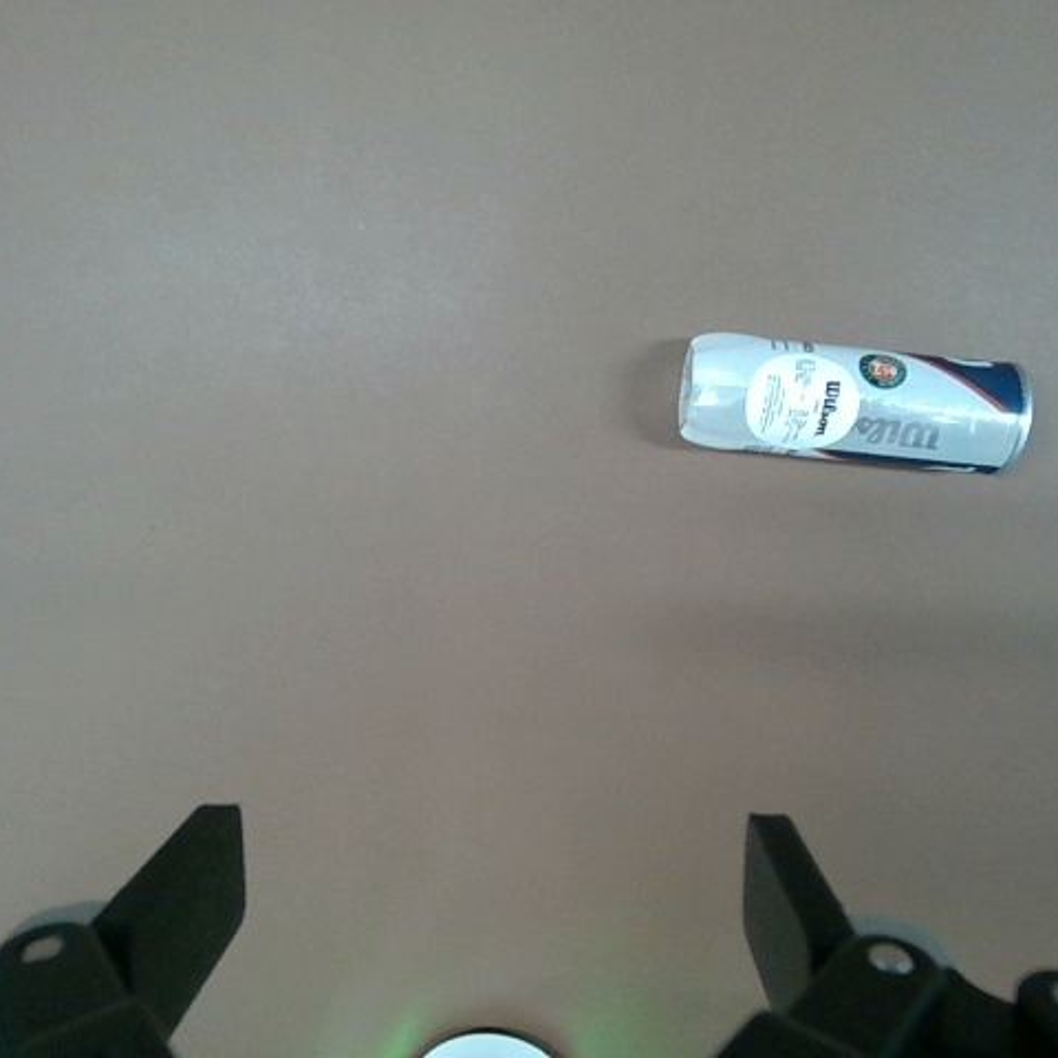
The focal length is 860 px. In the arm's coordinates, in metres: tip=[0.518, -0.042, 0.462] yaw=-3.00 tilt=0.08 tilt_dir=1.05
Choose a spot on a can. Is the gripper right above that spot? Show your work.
Can: at (754, 395)
Where the gripper would land: (566, 527)
Gap right in the picture ≈ 0.120 m
Gap up in the picture ≈ 0.092 m
Picture right, in the arm's axes = (cos(yaw), sin(yaw)) = (cos(-3.00), sin(-3.00)) = (-0.990, -0.141)
Picture up, in the arm's axes = (-sin(yaw), cos(yaw)) = (0.141, -0.990)
Move = gap right × picture right + gap up × picture up = 0.120 × (-0.990, -0.141) + 0.092 × (0.141, -0.990) = (-0.106, -0.108) m
Goal = tip + move = (0.518, -0.042) + (-0.106, -0.108) = (0.412, -0.150) m
Length of the move = √((-0.106)² + (-0.108)²) = 0.151 m
Lined up (within 0.02 m)? 0.151 ≥ 0.02, so no
